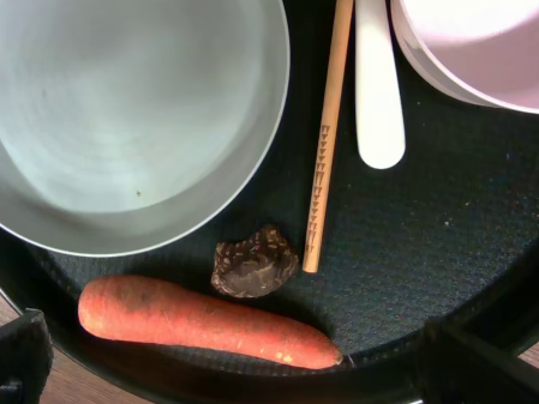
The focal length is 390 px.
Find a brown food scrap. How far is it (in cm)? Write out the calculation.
Pixel: (255, 264)
Edge pixels: (243, 239), (264, 296)
Size in the image = sqrt((264 - 243)**2 + (296 - 239)**2) = 61 px
Physical size ~ 2.9 cm
Depth = focal length * physical size / size in the image = 390 * 2.9 / 61 = 18.5 cm
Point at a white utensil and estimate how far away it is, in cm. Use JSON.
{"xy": [377, 86], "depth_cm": 18.8}
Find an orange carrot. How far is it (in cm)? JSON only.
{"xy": [207, 320], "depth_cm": 18.4}
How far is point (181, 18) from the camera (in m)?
0.20
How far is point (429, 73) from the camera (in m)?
0.17
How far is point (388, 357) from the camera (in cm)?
19.7
